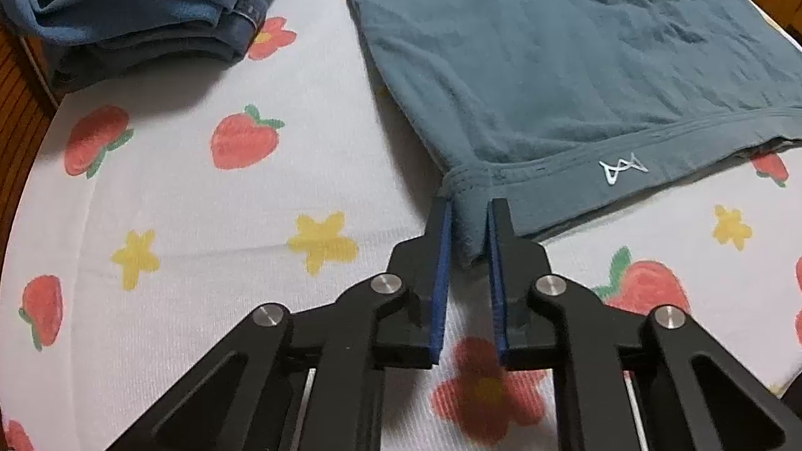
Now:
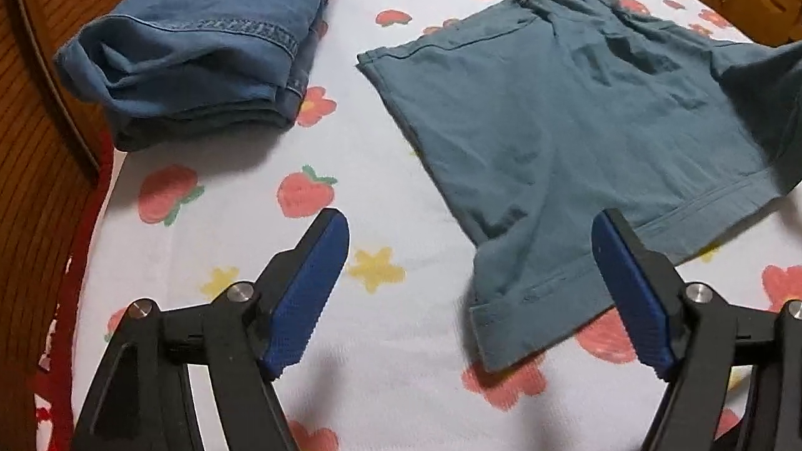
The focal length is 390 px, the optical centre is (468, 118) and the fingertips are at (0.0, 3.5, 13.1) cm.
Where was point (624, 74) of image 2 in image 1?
out of view
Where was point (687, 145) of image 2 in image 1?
[686, 72]
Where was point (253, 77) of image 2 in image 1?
out of view
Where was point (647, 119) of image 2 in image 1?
[643, 42]
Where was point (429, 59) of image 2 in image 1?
out of view
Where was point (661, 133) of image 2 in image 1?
[659, 56]
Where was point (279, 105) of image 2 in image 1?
[225, 31]
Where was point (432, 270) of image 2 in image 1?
[390, 245]
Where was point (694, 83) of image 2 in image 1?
[695, 18]
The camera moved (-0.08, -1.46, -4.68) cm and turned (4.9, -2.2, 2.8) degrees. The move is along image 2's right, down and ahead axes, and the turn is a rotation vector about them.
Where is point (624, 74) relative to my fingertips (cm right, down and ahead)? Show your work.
In image 1: out of view, so can't triangulate
Estimated depth ≈ 28.7 cm
Right of the camera ≈ 12.3 cm
Down from the camera ≈ -3.5 cm
Offset = (right, down, depth) - fingertips = (12.3, -3.5, 28.7) - (0.0, 3.5, 13.1) = (12.3, -7.0, 15.6) cm
Between the fingers? no
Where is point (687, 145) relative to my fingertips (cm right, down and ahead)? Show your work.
In image 1: (686, 72)
Lens distortion: too large to triangulate
Estimated depth ≈ 23.1 cm
Right of the camera ≈ 14.7 cm
Down from the camera ≈ 1.8 cm
Offset = (right, down, depth) - fingertips = (14.7, 1.8, 23.1) - (0.0, 3.5, 13.1) = (14.7, -1.7, 10.0) cm
Between the fingers? no
